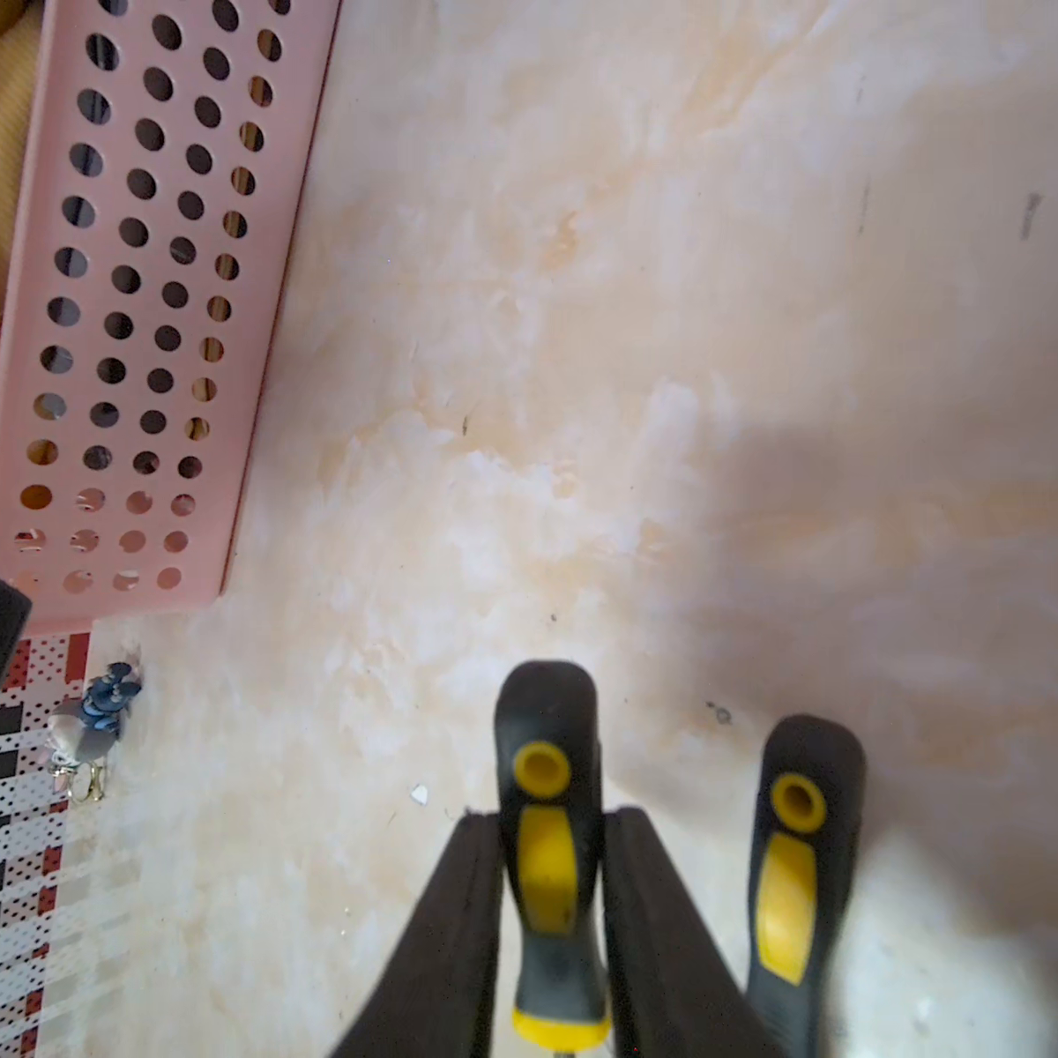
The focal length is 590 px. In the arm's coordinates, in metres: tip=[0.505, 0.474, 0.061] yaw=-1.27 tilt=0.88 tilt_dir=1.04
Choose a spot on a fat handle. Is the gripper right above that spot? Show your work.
Fat handle: pixel (545, 760)
Spot straight below the gripper: (664, 803)
Error right in the picture ≈ 0.010 m (measured parallel to the ground, though from here the point appears left of the landing spot)
Error up in the picture ≈ 0.018 m
Picture right, in the arm's axes = (cos(yaw), sin(yaw)) = (cos(-1.27), sin(-1.27)) = (0.296, -0.955)
Picture up, in the arm's axes = (-sin(yaw), cos(yaw)) = (0.955, 0.296)
Move = error right * picture right + error up * picture up = 0.010 * (0.296, -0.955) + 0.018 * (0.955, 0.296) = (0.020, -0.004) m
Target = tip + move = (0.505, 0.474) + (0.020, -0.004) = (0.525, 0.470) m
Length of the move = sqrt(0.020^2 + (-0.004)^2) = 0.02040 m
Lined up (within 0.02 m)? 0.02040 >= 0.02, so no
